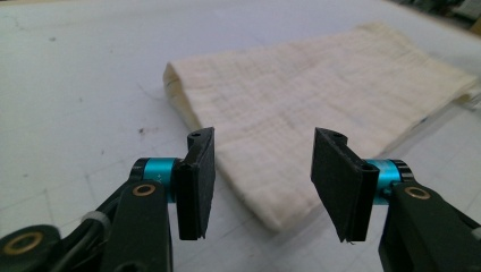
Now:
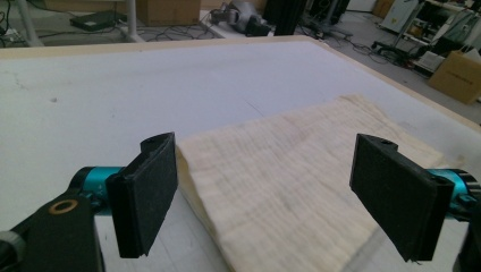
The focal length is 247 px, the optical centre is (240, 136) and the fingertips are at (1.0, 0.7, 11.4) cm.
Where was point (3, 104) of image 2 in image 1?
[4, 43]
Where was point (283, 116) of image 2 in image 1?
[289, 43]
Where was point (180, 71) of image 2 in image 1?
[181, 10]
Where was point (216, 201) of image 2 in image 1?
[211, 116]
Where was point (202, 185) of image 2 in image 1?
[197, 101]
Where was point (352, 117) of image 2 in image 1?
[369, 45]
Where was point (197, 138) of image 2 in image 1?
[194, 60]
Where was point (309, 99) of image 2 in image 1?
[321, 31]
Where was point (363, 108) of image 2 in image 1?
[383, 35]
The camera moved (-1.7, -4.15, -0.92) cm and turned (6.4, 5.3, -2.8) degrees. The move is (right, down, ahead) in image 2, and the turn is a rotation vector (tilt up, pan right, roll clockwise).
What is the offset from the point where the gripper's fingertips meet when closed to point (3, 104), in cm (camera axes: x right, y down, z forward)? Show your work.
Match in image 1: (4, 43)
Lens distortion: small
Without the rotation = (4, 43) rotated by (-6.4, -5.3, 2.8) degrees = (-28, 54)
Parallax in y = 54 - 104 = -50 px
Pixels from centre = 54 - 136 = -82 px
Depth = (focal length × move down - pixels from centre × move ahead) / parallax = (247 × (-4.15) - (-82) × (-0.92)) / (-50) = (-1025.05 - 75.44) / (-50) = -1100.49 / (-50) = 22.0 cm
Right of the camera ≈ -21.3 cm
Down from the camera ≈ -2.8 cm
Offset = (right, down, depth) - fingertips = (-21.3, -2.8, 22.0) - (1.0, 0.7, 11.4) = (-22.3, -3.5, 10.6) cm
If I closed now, would that point be between the fingertips? no
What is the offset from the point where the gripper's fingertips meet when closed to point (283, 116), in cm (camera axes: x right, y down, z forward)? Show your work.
Match in image 1: (289, 43)
Lens distortion: small
Without the rotation = (289, 43) rotated by (-6.4, -5.3, 2.8) degrees = (268, 76)
Parallax in y = 76 - 116 = -40 px
Pixels from centre = 76 - 136 = -60 px
Depth = (focal length × move down - pixels from centre × move ahead) / parallax = (247 × (-4.15) - (-60) × (-0.92)) / (-40) = (-1025.05 - 55.2) / (-40) = -1080.25 / (-40) = 27.0 cm
Right of the camera = (x - centre x) × depth / focal length = (283 - 240) × 27.0 / 247 = 4.7 cm
Down from the camera = (y - centre y) × depth / focal length = (116 - 136) × 27.0 / 247 = -2.2 cm
Offset = (right, down, depth) - fingertips = (4.7, -2.2, 27.0) - (1.0, 0.7, 11.4) = (3.7, -2.9, 15.6) cm
If I closed now, would that point be between the fingertips? no
